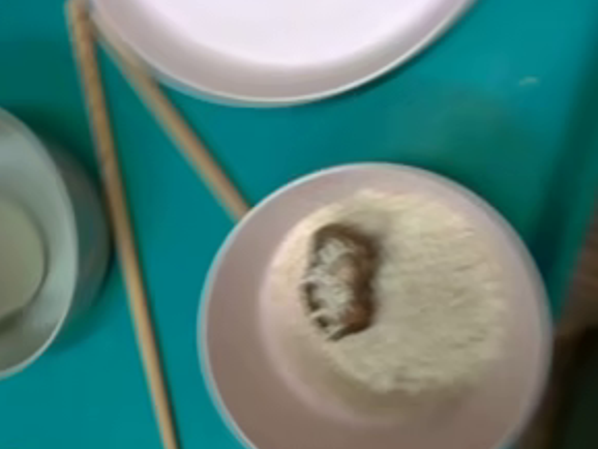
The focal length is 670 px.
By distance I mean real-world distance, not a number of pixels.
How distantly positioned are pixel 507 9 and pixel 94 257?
0.194 m

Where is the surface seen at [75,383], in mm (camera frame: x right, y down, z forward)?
(-112, 80, 328)

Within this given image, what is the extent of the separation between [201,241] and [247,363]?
0.065 meters

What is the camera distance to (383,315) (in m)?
0.258

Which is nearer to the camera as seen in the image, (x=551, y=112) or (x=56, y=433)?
(x=551, y=112)

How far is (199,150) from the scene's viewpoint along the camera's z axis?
29.3cm

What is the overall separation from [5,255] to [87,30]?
0.106 m

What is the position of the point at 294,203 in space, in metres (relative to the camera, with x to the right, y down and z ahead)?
(-0.002, -0.007, 0.251)

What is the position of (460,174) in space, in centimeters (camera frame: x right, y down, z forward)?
(6.4, -1.9, 27.1)

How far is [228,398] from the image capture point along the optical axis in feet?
0.834

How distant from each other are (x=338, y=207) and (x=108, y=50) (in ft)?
0.430

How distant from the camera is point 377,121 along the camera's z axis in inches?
10.93

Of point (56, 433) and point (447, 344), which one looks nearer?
point (447, 344)

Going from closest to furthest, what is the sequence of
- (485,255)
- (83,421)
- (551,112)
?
(485,255) < (551,112) < (83,421)

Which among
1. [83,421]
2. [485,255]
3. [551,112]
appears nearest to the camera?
[485,255]

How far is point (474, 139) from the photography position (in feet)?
0.881

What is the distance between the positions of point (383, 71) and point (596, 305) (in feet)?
0.401

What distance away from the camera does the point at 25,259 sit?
29.7 centimetres

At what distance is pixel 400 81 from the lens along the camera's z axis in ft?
0.899

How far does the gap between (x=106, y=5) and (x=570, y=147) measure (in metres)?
0.194

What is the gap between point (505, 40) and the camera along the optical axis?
26.3cm

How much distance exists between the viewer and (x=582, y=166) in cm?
25.4
